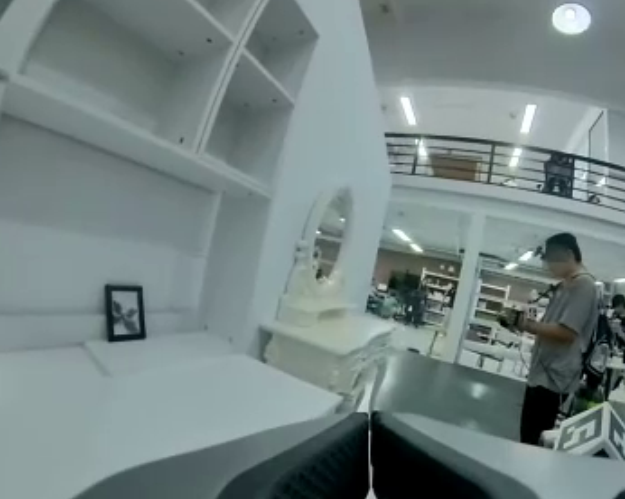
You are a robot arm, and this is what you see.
What is the depth value of the surface at (291, 102)?
roughly 902mm
Find the depth of the surface at (452, 263).
roughly 4829mm
So how far is the surface at (291, 102) from the surface at (223, 465)?
roughly 1009mm
Quick one: depth of the surface at (503, 64)?
roughly 3784mm
Camera distance of the surface at (363, 114)?
roughly 1981mm
Distance of the surface at (235, 293) from camera < 600mm?
nope
How far is the surface at (167, 422) from me, looking through this camera?
roughly 450mm
How far from the camera would you say the surface at (223, 465) is?
roughly 65mm
